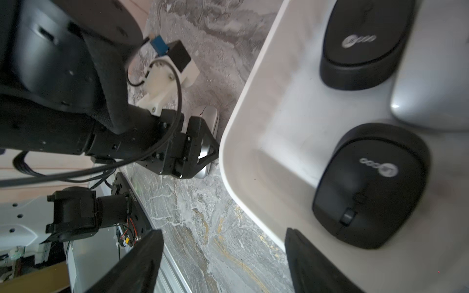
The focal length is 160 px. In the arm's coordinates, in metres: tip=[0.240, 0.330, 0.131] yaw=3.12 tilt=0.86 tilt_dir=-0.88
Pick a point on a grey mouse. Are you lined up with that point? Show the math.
Grey mouse: at (417, 86)
Spot straight below the gripper: (285, 206)
Error right in the image ≈ 0.104 m
Error up in the image ≈ 0.094 m
Image right, in the arm's axes = (cos(yaw), sin(yaw)) = (cos(3.12), sin(3.12)) = (-1.000, 0.022)
Image up, in the arm's axes = (-sin(yaw), cos(yaw)) = (-0.022, -1.000)
Move = error right × image right + error up × image up = 0.104 × (-1.000, 0.022) + 0.094 × (-0.022, -1.000) = (-0.106, -0.092) m
Goal = tip + move = (0.240, 0.330) + (-0.106, -0.092) = (0.134, 0.238) m
Length of the move = √((-0.106)² + (-0.092)²) = 0.140 m
Lined up (within 0.02 m)? 0.140 ≥ 0.02, so no
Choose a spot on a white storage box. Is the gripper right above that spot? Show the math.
White storage box: at (292, 118)
Spot straight below the gripper: (285, 206)
Error right in the image ≈ 0.011 m
Error up in the image ≈ 0.093 m
Image right, in the arm's axes = (cos(yaw), sin(yaw)) = (cos(3.12), sin(3.12)) = (-1.000, 0.022)
Image up, in the arm's axes = (-sin(yaw), cos(yaw)) = (-0.022, -1.000)
Move = error right × image right + error up × image up = 0.011 × (-1.000, 0.022) + 0.093 × (-0.022, -1.000) = (-0.013, -0.093) m
Goal = tip + move = (0.240, 0.330) + (-0.013, -0.093) = (0.227, 0.237) m
Length of the move = √((-0.013)² + (-0.093)²) = 0.094 m
Lined up (within 0.02 m)? 0.094 ≥ 0.02, so no
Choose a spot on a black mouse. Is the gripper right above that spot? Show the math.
Black mouse: at (372, 183)
Spot straight below the gripper: (285, 206)
Error right in the image ≈ 0.072 m
Error up in the image ≈ 0.028 m
Image right, in the arm's axes = (cos(yaw), sin(yaw)) = (cos(3.12), sin(3.12)) = (-1.000, 0.022)
Image up, in the arm's axes = (-sin(yaw), cos(yaw)) = (-0.022, -1.000)
Move = error right × image right + error up × image up = 0.072 × (-1.000, 0.022) + 0.028 × (-0.022, -1.000) = (-0.073, -0.026) m
Goal = tip + move = (0.240, 0.330) + (-0.073, -0.026) = (0.167, 0.304) m
Length of the move = √((-0.073)² + (-0.026)²) = 0.077 m
Lined up (within 0.02 m)? 0.077 ≥ 0.02, so no
